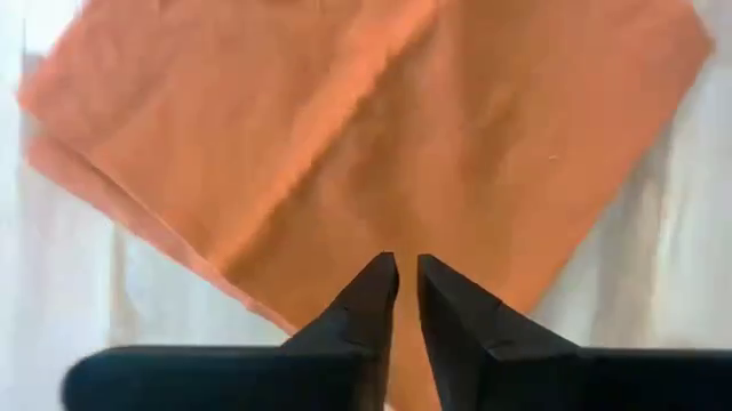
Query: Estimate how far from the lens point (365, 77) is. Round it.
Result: 17 centimetres
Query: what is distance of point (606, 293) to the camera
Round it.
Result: 18 centimetres
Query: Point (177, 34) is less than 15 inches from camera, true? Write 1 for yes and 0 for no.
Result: 1
